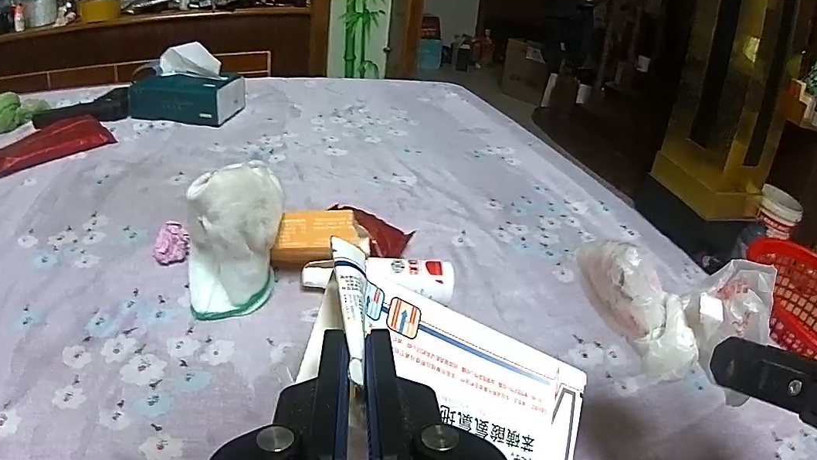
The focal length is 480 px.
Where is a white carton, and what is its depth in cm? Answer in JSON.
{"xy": [476, 371], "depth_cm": 14.9}
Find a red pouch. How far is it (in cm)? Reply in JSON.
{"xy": [48, 147], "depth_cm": 47.5}
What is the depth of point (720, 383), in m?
0.130
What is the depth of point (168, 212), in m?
0.400
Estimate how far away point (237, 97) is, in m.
0.625
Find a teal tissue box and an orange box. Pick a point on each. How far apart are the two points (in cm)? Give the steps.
Teal tissue box: at (187, 97), depth ≈ 57.7 cm
Orange box: at (314, 237), depth ≈ 30.0 cm
Offset across the image ≈ 25.9 cm
Depth offset = 57.7 − 30.0 = 27.7 cm
Straight-line distance = √(offset across the image² + depth offset²) = √(25.9² + 27.7²) = 37.9 cm
